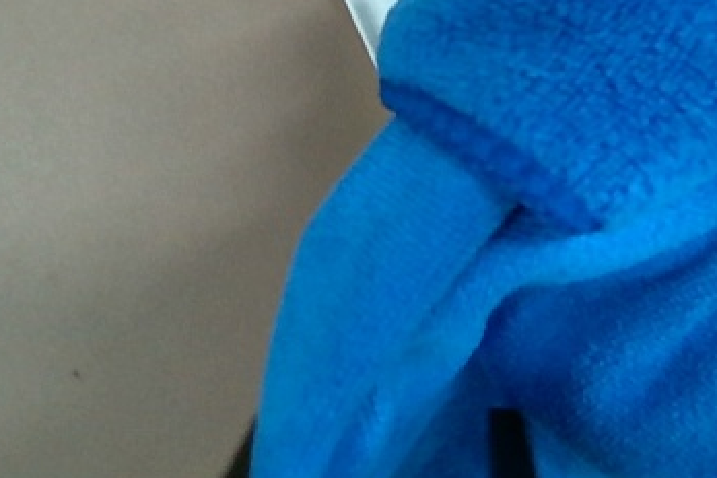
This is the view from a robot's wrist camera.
the royal-blue towel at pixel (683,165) distance from fingertips (cm)	9
